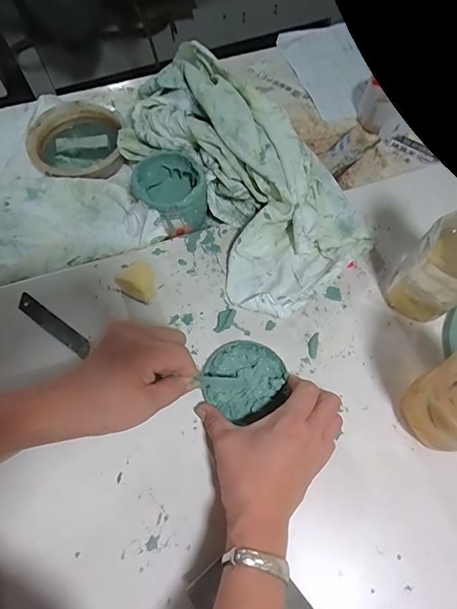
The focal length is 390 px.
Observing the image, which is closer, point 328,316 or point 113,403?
point 113,403

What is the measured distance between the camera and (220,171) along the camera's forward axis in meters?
0.446

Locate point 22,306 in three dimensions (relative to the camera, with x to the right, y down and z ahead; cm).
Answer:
(-22.2, 0.3, 41.9)

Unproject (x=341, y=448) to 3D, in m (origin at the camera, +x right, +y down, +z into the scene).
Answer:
(0.108, 0.137, 0.371)

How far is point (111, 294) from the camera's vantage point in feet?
1.413

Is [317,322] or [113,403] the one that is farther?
[317,322]

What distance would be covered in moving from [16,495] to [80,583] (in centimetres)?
9.5

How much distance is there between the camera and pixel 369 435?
375 mm

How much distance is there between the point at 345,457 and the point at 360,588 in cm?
10.2

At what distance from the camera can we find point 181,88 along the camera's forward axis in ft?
1.541

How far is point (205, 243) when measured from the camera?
1.489ft

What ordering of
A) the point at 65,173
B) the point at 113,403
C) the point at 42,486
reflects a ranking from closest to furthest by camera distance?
the point at 113,403, the point at 42,486, the point at 65,173

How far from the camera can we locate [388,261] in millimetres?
452

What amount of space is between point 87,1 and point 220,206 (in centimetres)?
71.8

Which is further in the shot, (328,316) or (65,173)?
(65,173)

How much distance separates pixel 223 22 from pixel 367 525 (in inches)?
62.63

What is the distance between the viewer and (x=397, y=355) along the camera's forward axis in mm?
409

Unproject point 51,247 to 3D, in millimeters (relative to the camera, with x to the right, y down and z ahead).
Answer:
(-210, -68, 462)

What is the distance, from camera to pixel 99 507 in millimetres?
349

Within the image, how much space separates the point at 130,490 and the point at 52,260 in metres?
0.264

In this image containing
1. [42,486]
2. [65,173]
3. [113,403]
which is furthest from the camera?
[65,173]

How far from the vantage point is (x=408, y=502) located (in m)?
0.351

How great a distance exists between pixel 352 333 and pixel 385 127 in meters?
0.317
